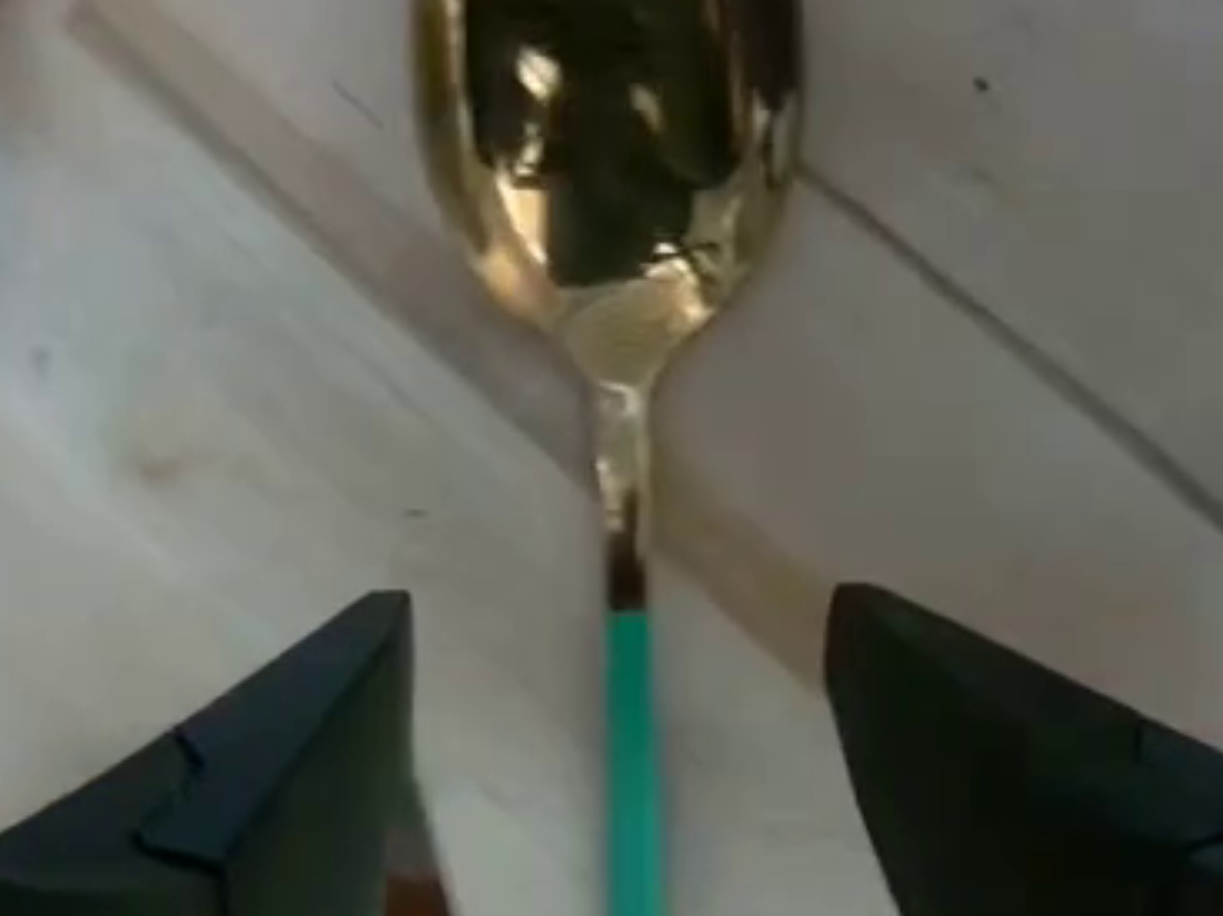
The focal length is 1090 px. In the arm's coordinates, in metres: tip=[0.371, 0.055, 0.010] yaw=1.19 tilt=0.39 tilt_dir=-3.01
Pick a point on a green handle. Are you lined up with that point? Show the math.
Green handle: pixel (634, 807)
Going straight down, the gripper lands at: (659, 622)
Gap right in the image ≈ -0.002 m
Gap up in the image ≈ -0.021 m
Image right, in the arm's axes = (cos(yaw), sin(yaw)) = (cos(1.19), sin(1.19)) = (0.372, 0.928)
Image up, in the arm's axes = (-sin(yaw), cos(yaw)) = (-0.928, 0.372)
Move = gap right · image right + gap up · image up = -0.002 · (0.372, 0.928) + (-0.021) · (-0.928, 0.372) = (0.019, -0.010) m
Target = tip + move = (0.371, 0.055) + (0.019, -0.010) = (0.390, 0.045) m
Distance to move = √(0.019² + (-0.010)²) = 0.021 m
Lined up (within 0.02 m)? 0.021 ≥ 0.02, so no
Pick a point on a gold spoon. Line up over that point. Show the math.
Gold spoon: pixel (604, 71)
Going straight down, the gripper lands at: (659, 622)
Gap right in the image ≈ -0.004 m
Gap up in the image ≈ 0.060 m
Image right, in the arm's axes = (cos(yaw), sin(yaw)) = (cos(1.19), sin(1.19)) = (0.372, 0.928)
Image up, in the arm's axes = (-sin(yaw), cos(yaw)) = (-0.928, 0.372)
Move = gap right · image right + gap up · image up = -0.004 · (0.372, 0.928) + 0.060 · (-0.928, 0.372) = (-0.057, 0.019) m
Target = tip + move = (0.371, 0.055) + (-0.057, 0.019) = (0.314, 0.074) m
Distance to move = √((-0.057)² + 0.019²) = 0.060 m
Lined up before moving (within 0.02 m)? 0.060 ≥ 0.02, so no
